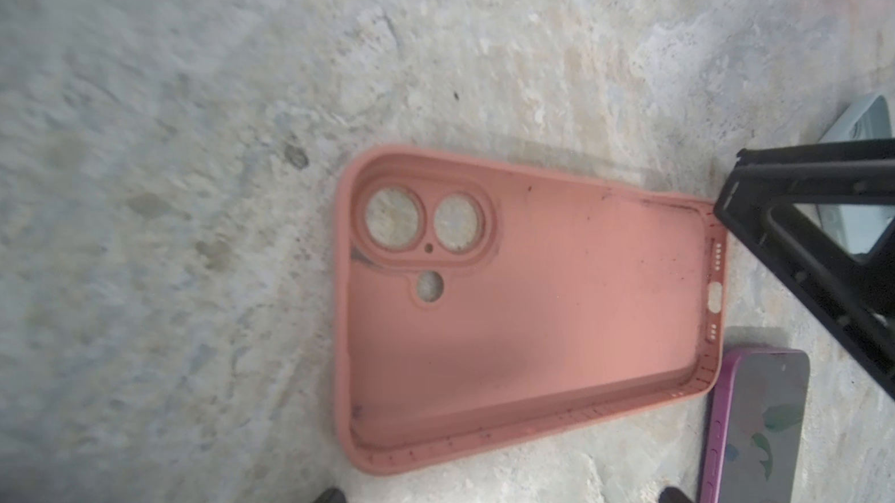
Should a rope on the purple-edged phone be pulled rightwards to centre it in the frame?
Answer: no
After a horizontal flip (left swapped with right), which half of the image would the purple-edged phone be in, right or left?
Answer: left
